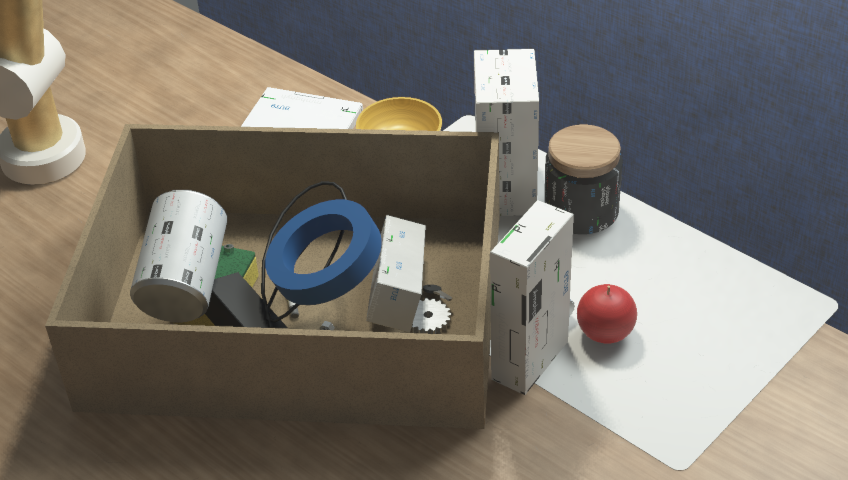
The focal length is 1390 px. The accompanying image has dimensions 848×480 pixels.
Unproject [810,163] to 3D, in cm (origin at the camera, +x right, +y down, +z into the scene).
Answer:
(48.3, -9.6, 174.1)

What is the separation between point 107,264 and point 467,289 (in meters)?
0.371

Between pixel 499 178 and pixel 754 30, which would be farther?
pixel 754 30

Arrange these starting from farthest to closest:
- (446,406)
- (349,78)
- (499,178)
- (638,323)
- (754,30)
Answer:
(349,78) → (754,30) → (499,178) → (638,323) → (446,406)

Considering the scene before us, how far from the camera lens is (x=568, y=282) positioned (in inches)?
52.53

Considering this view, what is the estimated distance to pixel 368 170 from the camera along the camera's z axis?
149.7 cm

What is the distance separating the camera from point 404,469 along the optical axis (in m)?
1.287

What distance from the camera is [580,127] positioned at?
4.908ft

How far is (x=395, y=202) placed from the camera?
1525mm

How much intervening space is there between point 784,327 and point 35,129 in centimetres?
85.0

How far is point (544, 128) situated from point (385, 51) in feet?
1.024

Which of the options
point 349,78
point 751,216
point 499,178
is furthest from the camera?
point 349,78

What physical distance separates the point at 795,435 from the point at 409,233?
0.431 meters

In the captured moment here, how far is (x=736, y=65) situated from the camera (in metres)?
1.735

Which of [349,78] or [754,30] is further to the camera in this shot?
[349,78]

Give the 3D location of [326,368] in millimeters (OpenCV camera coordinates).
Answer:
(-89, 118, 1279)

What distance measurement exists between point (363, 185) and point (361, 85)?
0.800 meters

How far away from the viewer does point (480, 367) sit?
125.9 cm

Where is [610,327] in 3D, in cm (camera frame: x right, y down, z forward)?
(18.2, 8.5, 135.7)

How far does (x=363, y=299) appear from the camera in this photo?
144.7cm

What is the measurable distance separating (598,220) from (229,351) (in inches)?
17.44

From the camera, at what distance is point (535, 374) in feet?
4.424
